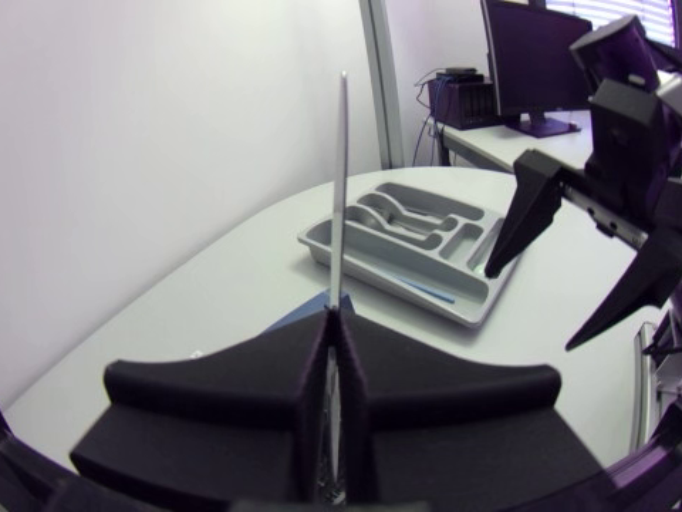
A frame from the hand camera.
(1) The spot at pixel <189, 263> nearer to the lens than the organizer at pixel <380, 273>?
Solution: No
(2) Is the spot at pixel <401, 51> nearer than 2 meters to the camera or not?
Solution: Yes
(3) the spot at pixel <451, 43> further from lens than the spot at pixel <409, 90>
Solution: Yes
